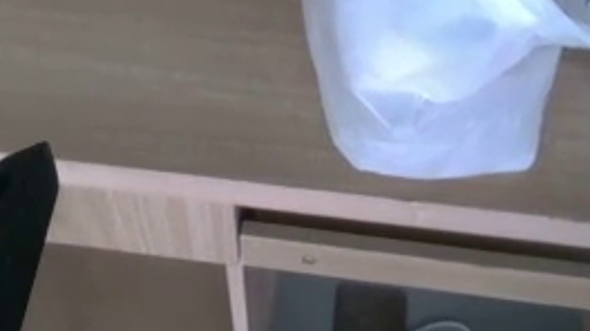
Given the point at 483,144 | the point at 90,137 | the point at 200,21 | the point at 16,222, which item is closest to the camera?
the point at 16,222

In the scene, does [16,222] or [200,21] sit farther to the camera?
[200,21]

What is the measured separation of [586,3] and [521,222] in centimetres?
13.3

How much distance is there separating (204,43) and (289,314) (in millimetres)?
703

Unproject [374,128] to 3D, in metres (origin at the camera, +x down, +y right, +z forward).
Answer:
(-0.019, 0.040, 0.395)

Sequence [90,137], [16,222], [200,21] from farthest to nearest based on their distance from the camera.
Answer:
[200,21], [90,137], [16,222]

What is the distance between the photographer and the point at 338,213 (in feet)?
1.537

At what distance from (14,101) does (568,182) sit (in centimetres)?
36.0

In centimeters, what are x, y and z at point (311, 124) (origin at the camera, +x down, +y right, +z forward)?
(-2.6, 0.9, 48.4)

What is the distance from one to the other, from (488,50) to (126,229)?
0.306 metres

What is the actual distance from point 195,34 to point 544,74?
235mm

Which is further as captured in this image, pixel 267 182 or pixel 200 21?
pixel 200 21

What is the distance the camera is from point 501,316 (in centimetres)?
116.7

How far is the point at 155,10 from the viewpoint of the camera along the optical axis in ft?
1.775

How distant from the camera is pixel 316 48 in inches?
18.28

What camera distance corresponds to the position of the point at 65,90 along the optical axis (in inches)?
19.34

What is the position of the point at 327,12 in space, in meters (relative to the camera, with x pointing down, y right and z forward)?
(-0.082, 0.016, 0.406)

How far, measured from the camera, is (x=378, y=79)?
373 millimetres

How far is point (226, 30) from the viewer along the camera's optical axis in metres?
0.532

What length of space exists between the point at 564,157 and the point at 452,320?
2.350ft

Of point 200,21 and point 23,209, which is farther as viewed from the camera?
point 200,21

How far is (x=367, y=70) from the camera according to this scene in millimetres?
373

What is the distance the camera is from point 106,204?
1.709 feet
